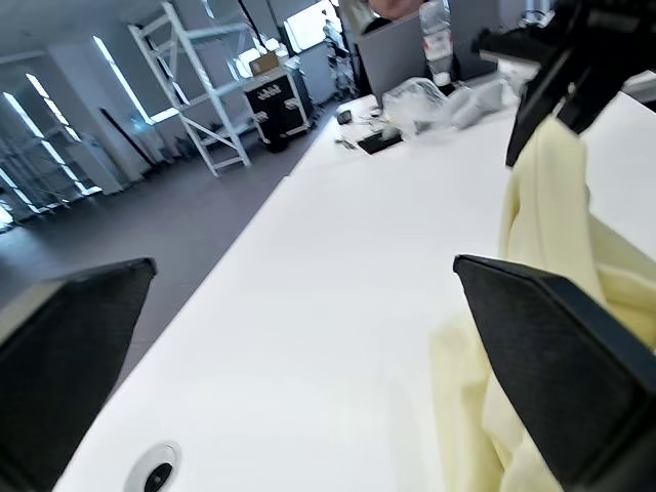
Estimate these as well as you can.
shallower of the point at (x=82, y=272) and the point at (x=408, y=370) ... the point at (x=82, y=272)
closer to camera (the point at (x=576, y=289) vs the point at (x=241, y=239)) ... the point at (x=576, y=289)
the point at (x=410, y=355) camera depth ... 31.6 centimeters
